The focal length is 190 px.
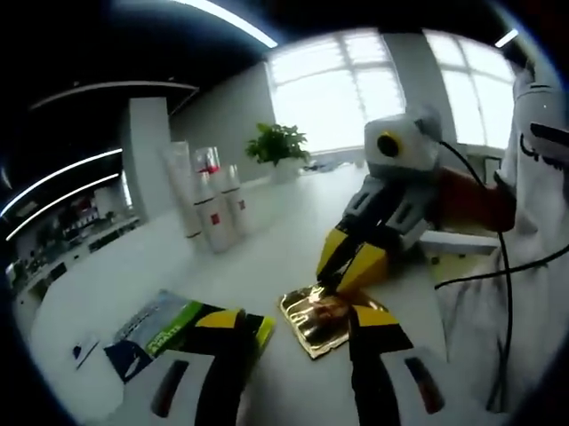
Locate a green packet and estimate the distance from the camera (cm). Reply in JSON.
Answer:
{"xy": [169, 330], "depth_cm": 11.8}

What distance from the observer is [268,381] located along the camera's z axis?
0.080 meters

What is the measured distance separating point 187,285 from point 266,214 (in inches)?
10.45

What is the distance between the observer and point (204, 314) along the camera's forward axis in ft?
0.460

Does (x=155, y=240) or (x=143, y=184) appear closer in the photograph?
(x=155, y=240)

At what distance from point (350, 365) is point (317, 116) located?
8.452ft

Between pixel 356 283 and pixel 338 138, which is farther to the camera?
pixel 338 138

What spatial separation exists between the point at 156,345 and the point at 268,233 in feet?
0.776

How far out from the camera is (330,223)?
30.2 centimetres

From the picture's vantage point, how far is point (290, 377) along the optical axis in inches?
3.20

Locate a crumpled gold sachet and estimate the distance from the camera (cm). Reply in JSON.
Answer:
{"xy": [313, 318], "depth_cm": 12.2}

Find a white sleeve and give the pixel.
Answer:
(542, 177)

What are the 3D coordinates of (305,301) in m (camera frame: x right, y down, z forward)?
(0.009, 0.060, 0.139)

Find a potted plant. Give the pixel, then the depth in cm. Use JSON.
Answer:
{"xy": [280, 146], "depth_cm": 95.5}

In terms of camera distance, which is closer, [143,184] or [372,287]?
[372,287]

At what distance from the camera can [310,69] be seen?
6.276ft

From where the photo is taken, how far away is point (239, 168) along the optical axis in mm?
2705

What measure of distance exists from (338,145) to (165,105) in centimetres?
276.7

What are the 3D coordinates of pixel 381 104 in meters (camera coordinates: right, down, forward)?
(1.098, -1.493, 1.811)

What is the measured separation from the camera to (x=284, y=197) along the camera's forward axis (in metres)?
0.586

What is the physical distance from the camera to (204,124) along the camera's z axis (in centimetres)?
264.4

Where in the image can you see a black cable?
(508, 293)

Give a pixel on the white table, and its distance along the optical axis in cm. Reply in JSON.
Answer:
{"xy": [267, 248], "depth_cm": 25.2}
